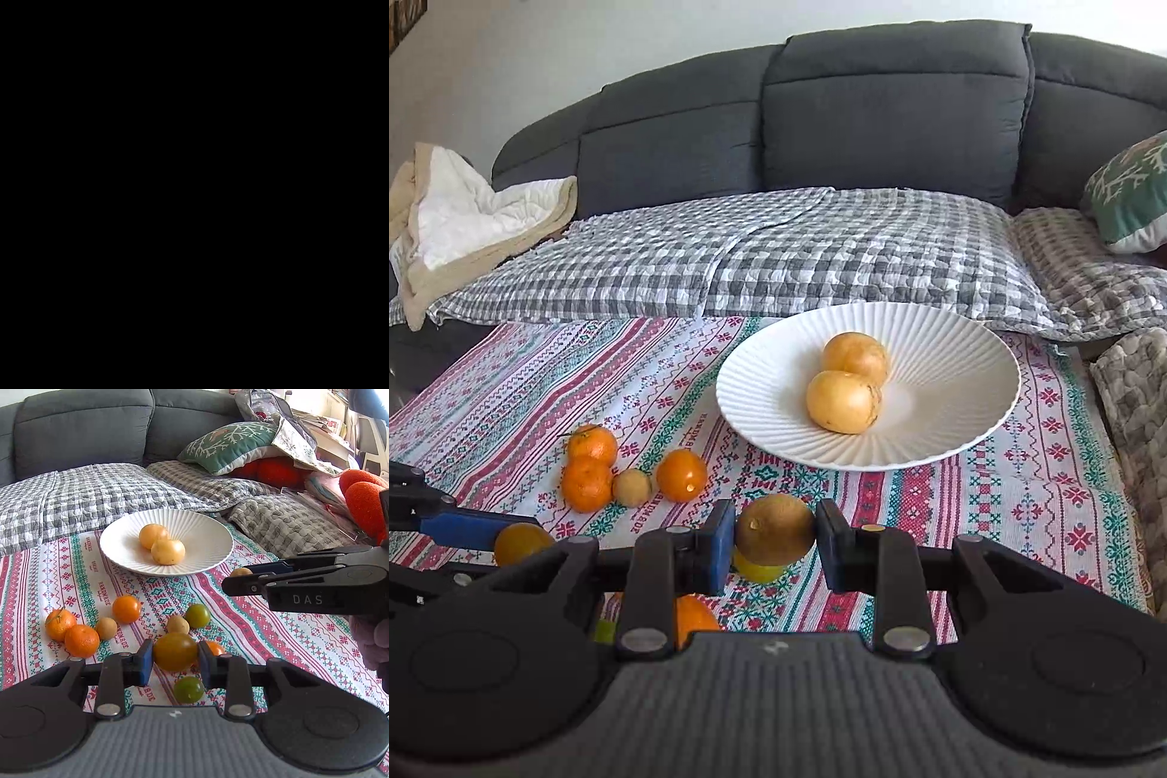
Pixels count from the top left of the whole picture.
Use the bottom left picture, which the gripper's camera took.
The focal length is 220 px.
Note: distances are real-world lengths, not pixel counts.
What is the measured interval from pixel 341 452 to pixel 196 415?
1.177 meters

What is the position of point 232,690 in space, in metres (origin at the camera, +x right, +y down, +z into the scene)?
(0.014, 0.038, 0.072)

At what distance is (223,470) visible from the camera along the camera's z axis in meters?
0.561

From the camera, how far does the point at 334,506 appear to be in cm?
50.1

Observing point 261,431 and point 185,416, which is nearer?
point 261,431

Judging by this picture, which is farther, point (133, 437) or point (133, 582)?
point (133, 437)

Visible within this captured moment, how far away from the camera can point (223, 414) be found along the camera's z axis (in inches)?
33.63

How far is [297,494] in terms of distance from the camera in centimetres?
52.8

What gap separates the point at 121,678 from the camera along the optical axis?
77 millimetres

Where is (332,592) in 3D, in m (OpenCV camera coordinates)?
(0.078, 0.004, 0.109)

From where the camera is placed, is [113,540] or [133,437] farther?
[133,437]

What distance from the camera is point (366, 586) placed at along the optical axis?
0.312 ft

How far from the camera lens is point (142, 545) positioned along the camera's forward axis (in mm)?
354

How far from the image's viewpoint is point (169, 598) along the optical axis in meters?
0.297

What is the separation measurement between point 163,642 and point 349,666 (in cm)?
25.6

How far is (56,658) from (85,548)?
0.230m

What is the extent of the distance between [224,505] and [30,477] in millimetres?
768
